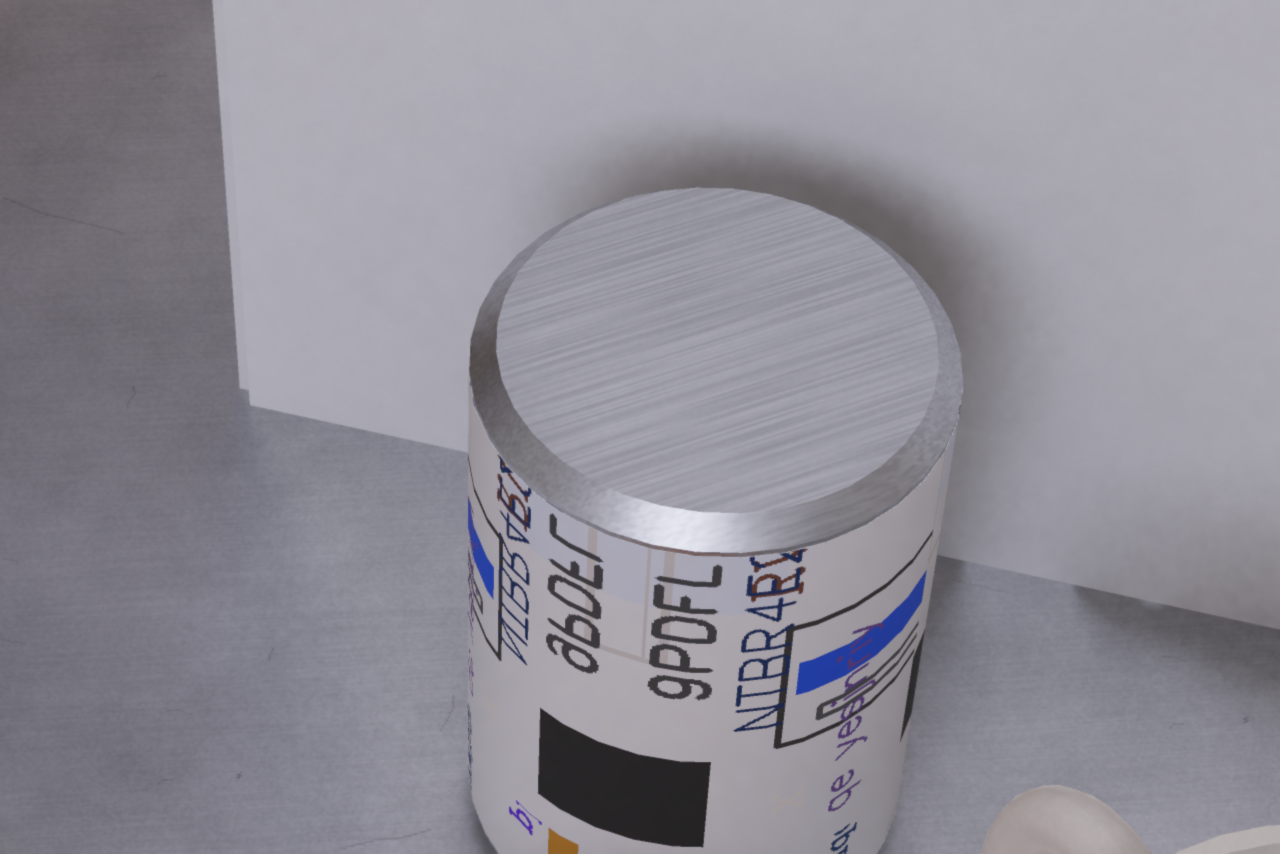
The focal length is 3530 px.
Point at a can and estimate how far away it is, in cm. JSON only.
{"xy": [701, 529], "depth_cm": 50.3}
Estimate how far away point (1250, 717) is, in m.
0.620
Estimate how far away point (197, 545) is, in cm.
63.7
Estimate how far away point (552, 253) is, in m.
0.536
